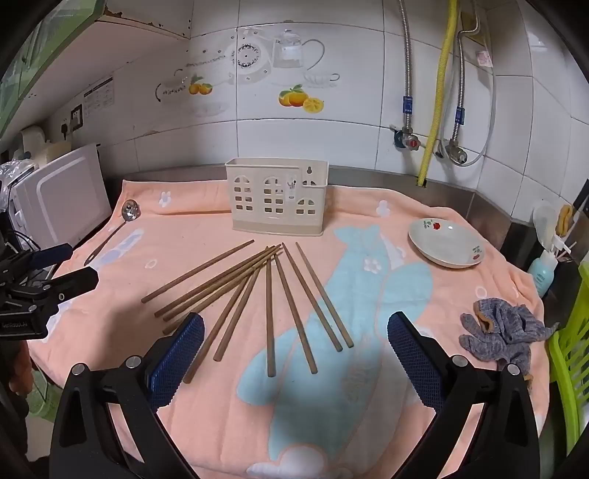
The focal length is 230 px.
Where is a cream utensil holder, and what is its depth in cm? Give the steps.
Location: (278, 196)
Opposite edges: (229, 194), (324, 198)
Size in pixels = sqrt((324 - 229)^2 + (198 - 194)^2) = 95 px
Real size ≈ 18.7 cm
Depth = focal length * real size / size in pixels = 230 * 18.7 / 95 = 45.3 cm
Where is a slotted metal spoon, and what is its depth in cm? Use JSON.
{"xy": [124, 217], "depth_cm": 51.2}
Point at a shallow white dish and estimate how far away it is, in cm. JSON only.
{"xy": [445, 244], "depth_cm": 42.5}
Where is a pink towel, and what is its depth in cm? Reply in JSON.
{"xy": [220, 405], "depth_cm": 18.5}
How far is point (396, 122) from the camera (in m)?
0.422
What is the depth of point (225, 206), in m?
0.521
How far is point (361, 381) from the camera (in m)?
0.211
